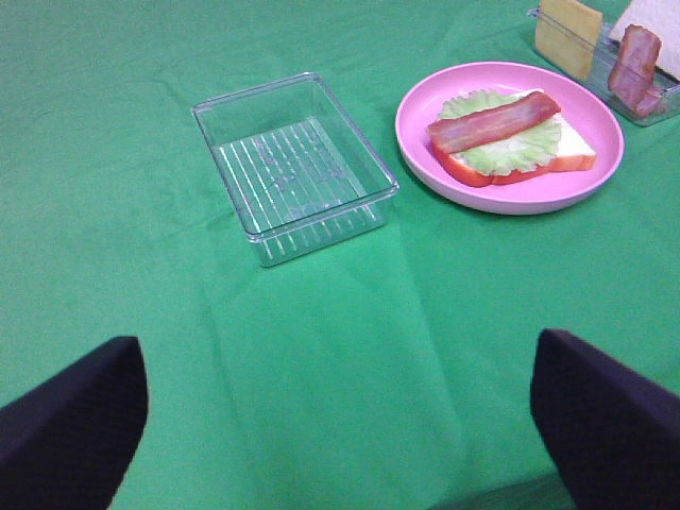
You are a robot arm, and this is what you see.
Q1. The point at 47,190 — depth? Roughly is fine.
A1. 512 mm

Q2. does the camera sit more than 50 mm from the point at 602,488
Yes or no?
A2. yes

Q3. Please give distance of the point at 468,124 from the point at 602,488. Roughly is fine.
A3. 446 mm

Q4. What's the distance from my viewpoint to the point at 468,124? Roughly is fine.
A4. 508 mm

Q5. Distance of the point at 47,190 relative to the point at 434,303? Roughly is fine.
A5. 383 mm

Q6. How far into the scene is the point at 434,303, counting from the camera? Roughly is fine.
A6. 415 mm

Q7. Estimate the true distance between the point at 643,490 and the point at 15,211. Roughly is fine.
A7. 544 mm

